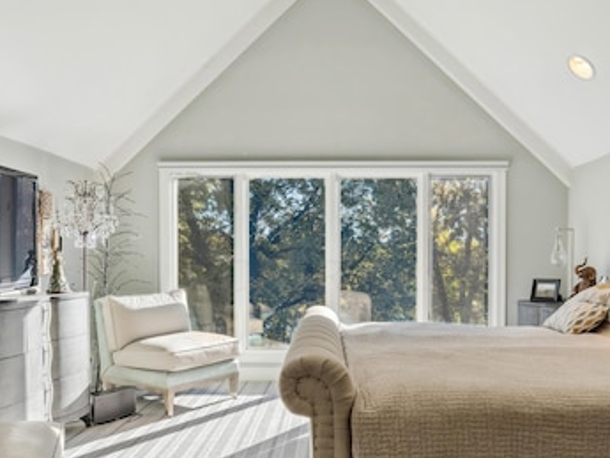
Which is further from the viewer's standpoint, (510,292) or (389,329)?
(510,292)

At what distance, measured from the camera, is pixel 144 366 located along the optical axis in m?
4.22

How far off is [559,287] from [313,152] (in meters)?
2.30

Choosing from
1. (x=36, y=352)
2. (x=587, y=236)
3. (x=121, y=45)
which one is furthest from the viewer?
(x=587, y=236)

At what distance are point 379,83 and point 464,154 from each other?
0.93 metres

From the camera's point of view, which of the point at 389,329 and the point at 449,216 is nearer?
the point at 389,329

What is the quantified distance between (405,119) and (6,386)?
3648 mm

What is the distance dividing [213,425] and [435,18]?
3293 millimetres

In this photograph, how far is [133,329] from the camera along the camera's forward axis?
14.6 feet

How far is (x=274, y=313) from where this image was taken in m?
5.40

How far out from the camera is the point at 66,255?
4.82 meters

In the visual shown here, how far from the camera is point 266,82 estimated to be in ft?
17.5

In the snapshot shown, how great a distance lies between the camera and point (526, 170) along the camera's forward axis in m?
5.24

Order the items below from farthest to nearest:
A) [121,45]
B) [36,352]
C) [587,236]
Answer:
[587,236], [121,45], [36,352]

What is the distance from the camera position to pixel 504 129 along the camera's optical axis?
5.22 meters

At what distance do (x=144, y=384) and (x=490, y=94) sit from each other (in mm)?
3516

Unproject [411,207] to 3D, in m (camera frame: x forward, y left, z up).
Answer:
(5.33, -0.92, 0.18)

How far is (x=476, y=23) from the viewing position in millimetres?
4256

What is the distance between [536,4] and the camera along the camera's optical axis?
140 inches

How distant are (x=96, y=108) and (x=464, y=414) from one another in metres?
3.63

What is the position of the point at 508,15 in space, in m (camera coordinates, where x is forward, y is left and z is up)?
(3.87, -1.26, 1.31)

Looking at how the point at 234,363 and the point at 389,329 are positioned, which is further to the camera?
the point at 234,363

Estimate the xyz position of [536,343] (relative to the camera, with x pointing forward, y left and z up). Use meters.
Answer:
(2.87, -1.11, -0.55)
